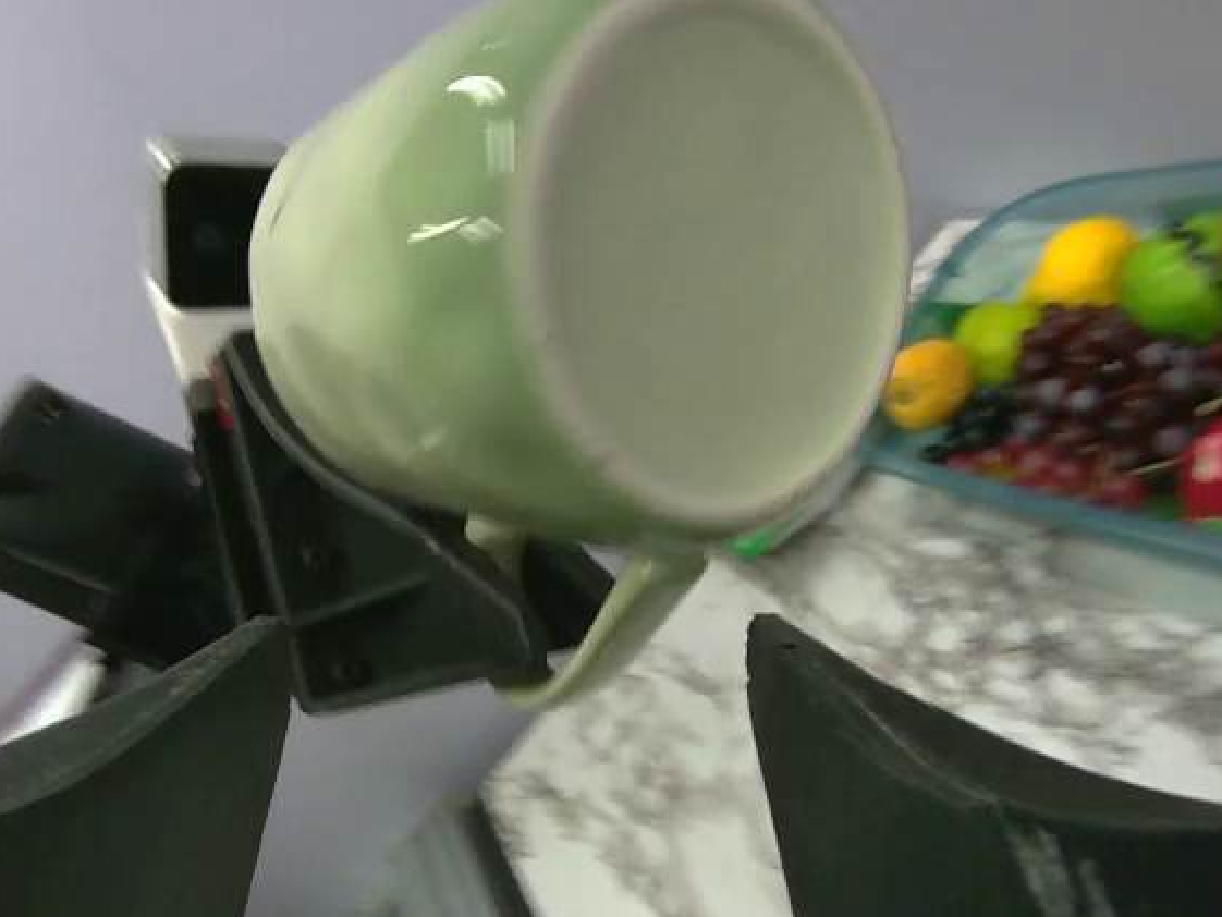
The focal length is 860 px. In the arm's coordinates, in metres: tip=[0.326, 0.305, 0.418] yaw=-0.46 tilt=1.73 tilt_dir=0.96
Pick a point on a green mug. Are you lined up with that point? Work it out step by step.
Green mug: pixel (582, 269)
Going straight down, the gripper lands at: (571, 678)
Gap right in the picture: about 0.055 m
Gap up in the picture: about -0.013 m, ignoring height (the point only appears above the landing spot because of the viewpoint)
Picture right, in the arm's axes = (cos(yaw), sin(yaw)) = (cos(-0.46), sin(-0.46)) = (0.896, -0.444)
Picture up, in the arm's axes = (-sin(yaw), cos(yaw)) = (0.444, 0.896)
Move = gap right * picture right + gap up * picture up = 0.055 * (0.896, -0.444) + (-0.013) * (0.444, 0.896) = (0.044, -0.036) m
New position = tip + move = (0.326, 0.305) + (0.044, -0.036) = (0.370, 0.269) m
Length of the move = sqrt(0.044^2 + (-0.036)^2) = 0.057 m
Lined up (within 0.02 m)? 0.057 >= 0.02, so no
